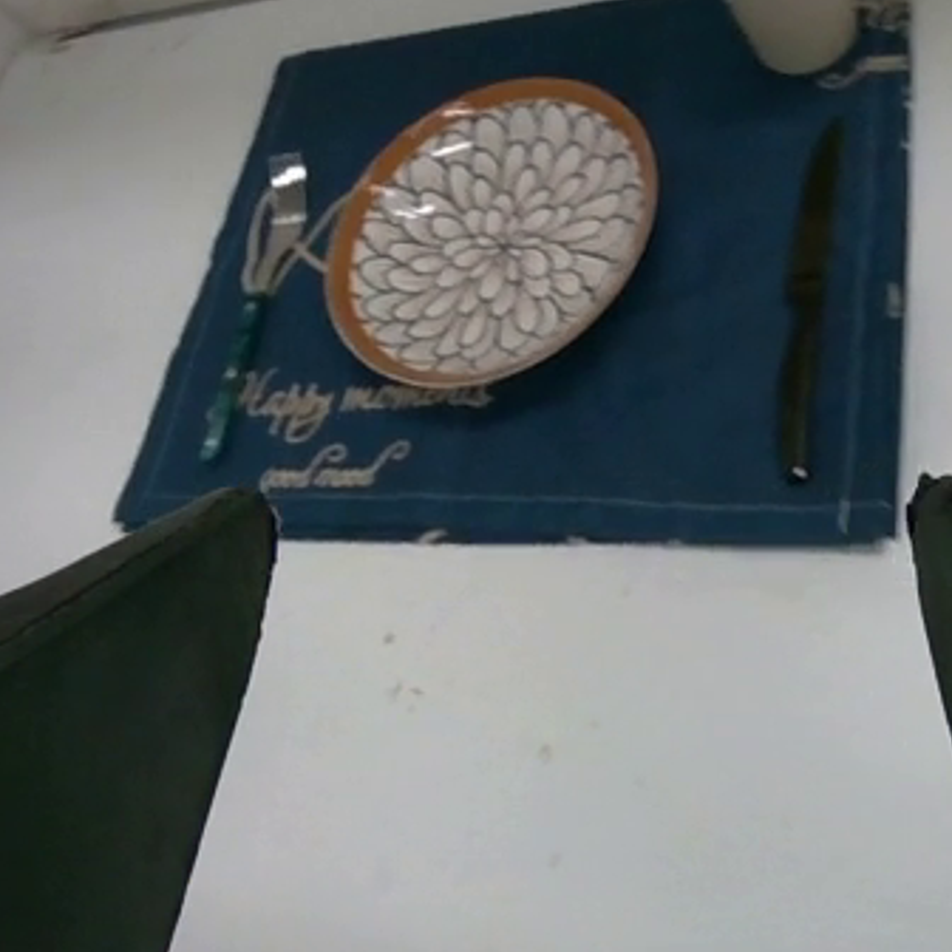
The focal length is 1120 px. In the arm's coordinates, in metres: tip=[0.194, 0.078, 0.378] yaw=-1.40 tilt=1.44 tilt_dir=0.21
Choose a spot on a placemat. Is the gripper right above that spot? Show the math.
Placemat: at (638, 434)
Spot straight below the gripper: (946, 862)
Offset right in the image ≈ -0.120 m
Offset up in the image ≈ 0.208 m
Image right, in the arm's axes = (cos(yaw), sin(yaw)) = (cos(-1.40), sin(-1.40)) = (0.170, -0.985)
Image up, in the arm's axes = (-sin(yaw), cos(yaw)) = (0.985, 0.170)
Move = offset right * image right + offset up * image up = -0.120 * (0.170, -0.985) + 0.208 * (0.985, 0.170) = (0.184, 0.154) m
Goal = tip + move = (0.194, 0.078) + (0.184, 0.154) = (0.378, 0.232) m
Length of the move = sqrt(0.184^2 + 0.154^2) = 0.240 m
Lined up (within 0.02 m)? 0.240 >= 0.02, so no
